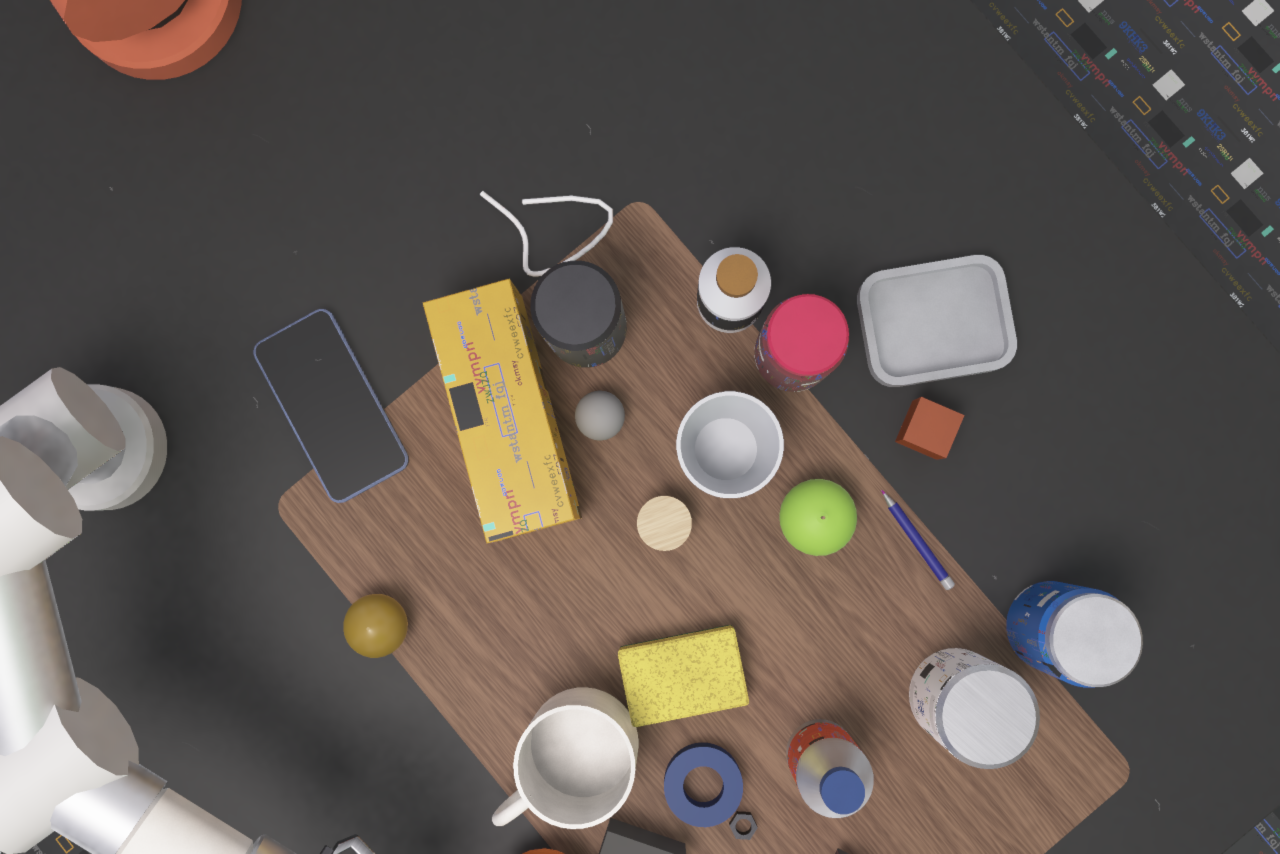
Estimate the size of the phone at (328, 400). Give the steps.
Real size: about 14.9 cm
Opposite edges: (288, 325), (374, 485)
Size in pixels = sqrt((374 - 288)^2 + (485 - 325)^2) = 182 px
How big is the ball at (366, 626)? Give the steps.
Real size: about 4.9 cm
Opposite edges: (343, 626), (407, 626)
Size in pixels = 407 - 343 = 64 px
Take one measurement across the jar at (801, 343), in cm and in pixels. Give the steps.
Real size: about 6.0 cm
Opposite edges: (771, 313), (830, 372)
Size in pixels = sqrt((830 - 771)^2 + (372 - 313)^2) = 83 px
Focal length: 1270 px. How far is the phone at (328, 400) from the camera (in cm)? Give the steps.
Distance = focal length * real size / size in pixels = 1270 * 14.9 / 182 = 104.0 cm
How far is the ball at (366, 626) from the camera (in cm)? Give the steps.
Distance = focal length * real size / size in pixels = 1270 * 4.9 / 64 = 97.2 cm
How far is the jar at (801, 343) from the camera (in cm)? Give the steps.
Distance = focal length * real size / size in pixels = 1270 * 6.0 / 83 = 91.8 cm
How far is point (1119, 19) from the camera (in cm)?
170.0
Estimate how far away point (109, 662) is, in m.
1.028
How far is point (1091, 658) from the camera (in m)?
0.896
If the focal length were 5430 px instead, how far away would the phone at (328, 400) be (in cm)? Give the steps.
Distance = focal length * real size / size in pixels = 5430 * 14.9 / 182 = 444.5 cm
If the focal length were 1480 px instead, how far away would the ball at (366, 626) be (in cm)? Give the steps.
Distance = focal length * real size / size in pixels = 1480 * 4.9 / 64 = 113.3 cm
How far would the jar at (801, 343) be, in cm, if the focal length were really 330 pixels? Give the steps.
Distance = focal length * real size / size in pixels = 330 * 6.0 / 83 = 23.9 cm
